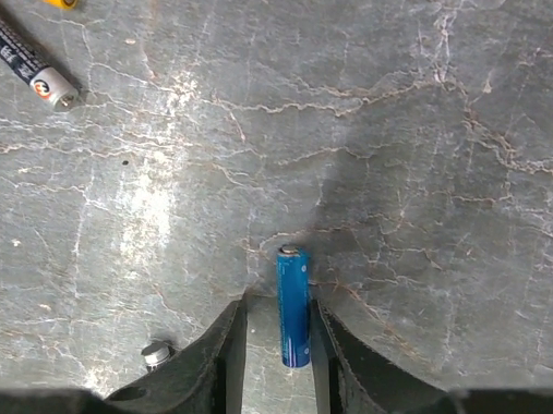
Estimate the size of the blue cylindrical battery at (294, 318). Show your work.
Actual span ≈ 4.4 cm
Edge pixels: (290, 245), (297, 367)
Apparent span = √((297 − 290)² + (367 − 245)²) = 122 px
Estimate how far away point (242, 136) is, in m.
0.14
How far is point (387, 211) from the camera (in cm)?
13.9
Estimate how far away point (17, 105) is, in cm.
13.9
